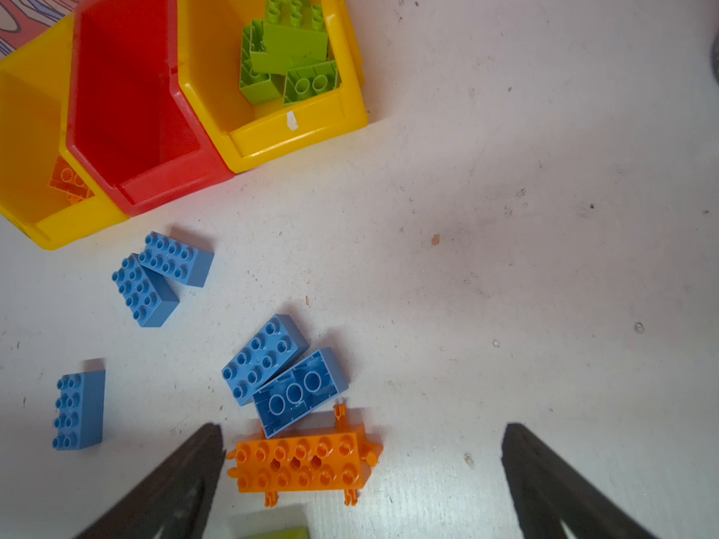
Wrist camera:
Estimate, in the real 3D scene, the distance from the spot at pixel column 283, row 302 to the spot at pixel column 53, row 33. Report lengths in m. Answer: approximately 0.339 metres
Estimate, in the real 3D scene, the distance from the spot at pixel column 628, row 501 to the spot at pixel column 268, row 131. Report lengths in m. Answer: approximately 0.322 metres
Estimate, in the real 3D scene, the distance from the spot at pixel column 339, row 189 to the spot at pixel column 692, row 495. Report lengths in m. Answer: approximately 0.282 metres
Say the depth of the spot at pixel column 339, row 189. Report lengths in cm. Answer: approximately 25.8 centimetres
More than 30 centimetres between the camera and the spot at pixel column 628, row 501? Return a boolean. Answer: false
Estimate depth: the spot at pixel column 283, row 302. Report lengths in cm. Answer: approximately 25.6 centimetres
